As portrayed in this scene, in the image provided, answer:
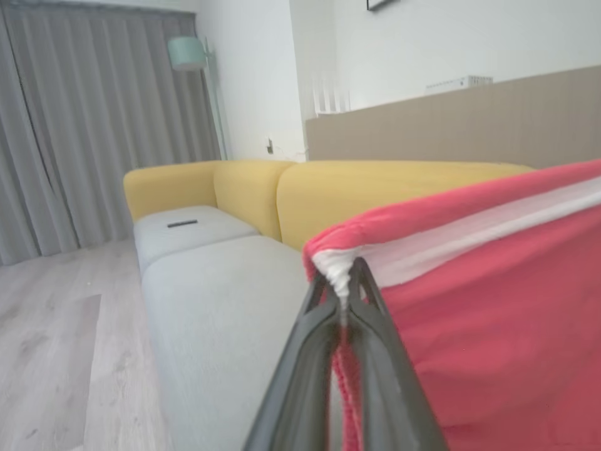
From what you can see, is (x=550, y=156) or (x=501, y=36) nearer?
(x=550, y=156)

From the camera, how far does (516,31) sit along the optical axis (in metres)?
0.96

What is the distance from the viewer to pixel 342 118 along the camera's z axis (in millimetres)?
1467

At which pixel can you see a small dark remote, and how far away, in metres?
(182, 223), 1.819 metres

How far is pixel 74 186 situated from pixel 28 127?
573 millimetres

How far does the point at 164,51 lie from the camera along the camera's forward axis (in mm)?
3196

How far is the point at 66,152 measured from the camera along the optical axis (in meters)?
2.96

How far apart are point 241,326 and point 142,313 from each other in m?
1.16

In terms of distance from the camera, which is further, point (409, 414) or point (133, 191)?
point (133, 191)

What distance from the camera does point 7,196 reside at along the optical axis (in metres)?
2.79

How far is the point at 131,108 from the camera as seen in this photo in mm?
3146

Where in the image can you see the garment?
[535,325]

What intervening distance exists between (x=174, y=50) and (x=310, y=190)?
7.535 feet

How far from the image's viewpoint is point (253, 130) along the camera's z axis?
2.48m

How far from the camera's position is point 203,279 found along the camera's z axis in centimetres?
102.3

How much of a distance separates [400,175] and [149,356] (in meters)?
1.19

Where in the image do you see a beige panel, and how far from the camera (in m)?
(503, 118), 0.798 m

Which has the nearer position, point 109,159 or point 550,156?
point 550,156

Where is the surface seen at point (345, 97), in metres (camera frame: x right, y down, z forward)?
(0.273, -0.767, 1.835)

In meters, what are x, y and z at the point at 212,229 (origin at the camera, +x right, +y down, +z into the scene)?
(-0.447, 0.023, 1.645)
